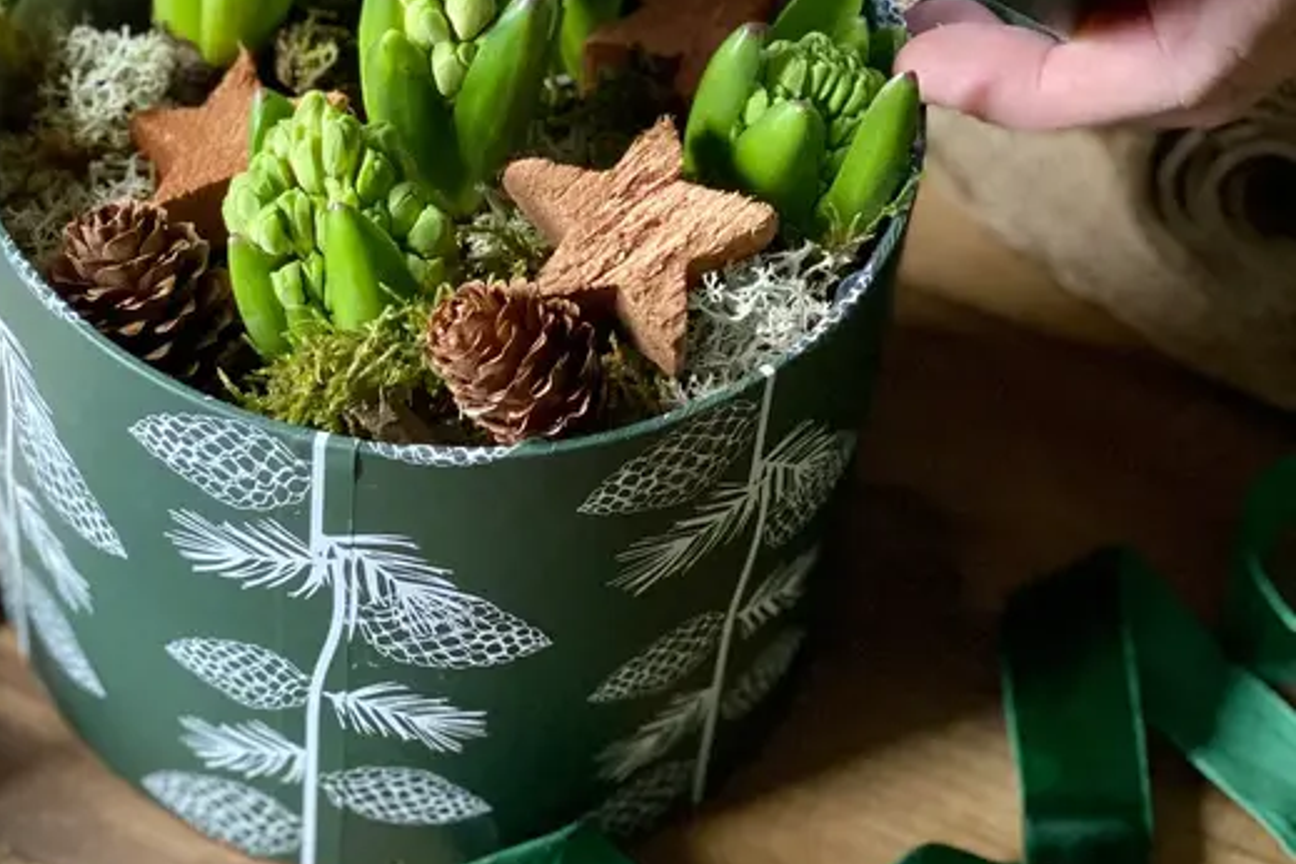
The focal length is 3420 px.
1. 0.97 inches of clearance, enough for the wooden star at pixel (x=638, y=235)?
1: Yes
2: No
2
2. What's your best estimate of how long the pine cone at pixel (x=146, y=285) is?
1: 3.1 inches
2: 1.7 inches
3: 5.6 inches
2
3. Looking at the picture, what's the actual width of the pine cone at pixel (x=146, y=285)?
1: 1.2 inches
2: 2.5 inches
1
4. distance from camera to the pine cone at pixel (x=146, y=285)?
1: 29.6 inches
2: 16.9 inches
1
